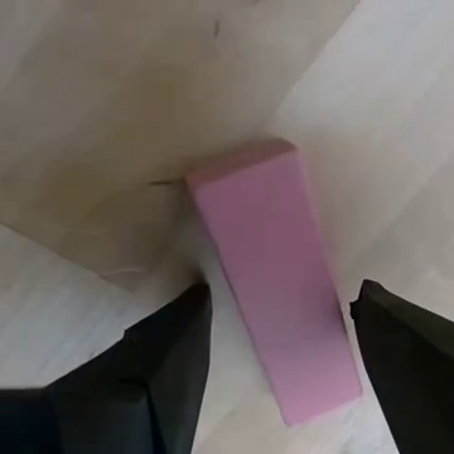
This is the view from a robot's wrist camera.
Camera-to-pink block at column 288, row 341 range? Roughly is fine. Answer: The camera sees the pink block at column 288, row 341 at a depth of 97 millimetres.
